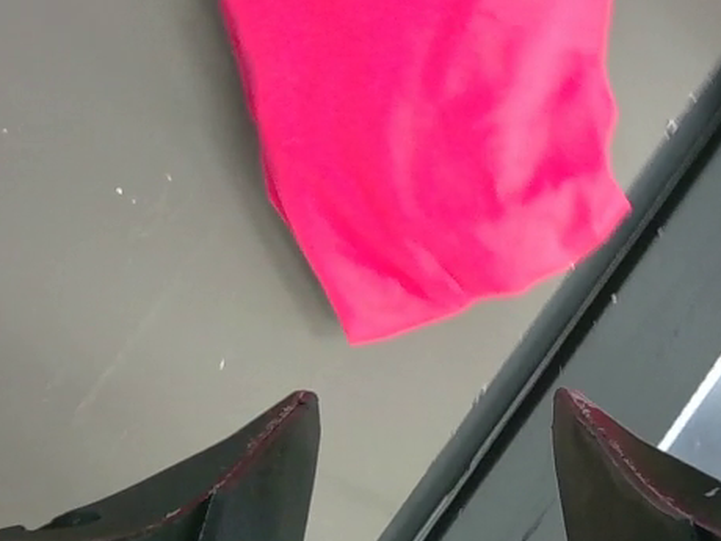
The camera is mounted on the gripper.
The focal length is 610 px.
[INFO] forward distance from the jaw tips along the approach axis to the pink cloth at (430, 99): 14.2 centimetres
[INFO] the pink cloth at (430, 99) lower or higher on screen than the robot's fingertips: higher
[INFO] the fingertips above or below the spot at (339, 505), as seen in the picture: above
